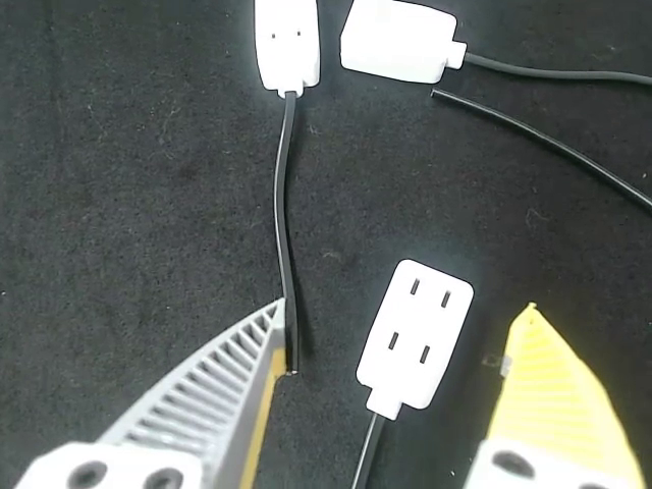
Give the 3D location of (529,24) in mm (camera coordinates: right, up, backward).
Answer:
(103, 103, -224)

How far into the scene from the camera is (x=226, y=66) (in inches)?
9.02

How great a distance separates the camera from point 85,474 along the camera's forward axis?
0.072 m

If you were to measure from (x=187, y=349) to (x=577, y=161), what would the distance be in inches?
7.16

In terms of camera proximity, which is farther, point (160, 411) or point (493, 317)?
point (493, 317)

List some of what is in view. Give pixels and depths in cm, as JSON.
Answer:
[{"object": "white plug", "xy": [399, 42], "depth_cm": 20.4}, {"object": "white double outlet", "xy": [417, 337], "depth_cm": 16.3}]

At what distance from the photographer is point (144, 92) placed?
0.228 metres

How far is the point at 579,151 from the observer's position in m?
0.202

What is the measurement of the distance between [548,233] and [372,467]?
0.116 m

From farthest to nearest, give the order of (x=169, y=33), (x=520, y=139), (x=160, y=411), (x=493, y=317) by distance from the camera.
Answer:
1. (x=169, y=33)
2. (x=520, y=139)
3. (x=493, y=317)
4. (x=160, y=411)

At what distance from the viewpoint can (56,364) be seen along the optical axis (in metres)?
0.191

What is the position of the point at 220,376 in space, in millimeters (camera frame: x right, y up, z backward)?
(-20, -29, -98)

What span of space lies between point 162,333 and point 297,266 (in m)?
0.062

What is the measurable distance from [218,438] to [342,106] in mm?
169

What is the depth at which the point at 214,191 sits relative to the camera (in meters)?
0.209

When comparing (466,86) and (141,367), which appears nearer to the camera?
(141,367)

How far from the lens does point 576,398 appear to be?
9.2cm

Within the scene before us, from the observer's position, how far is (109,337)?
0.632 feet
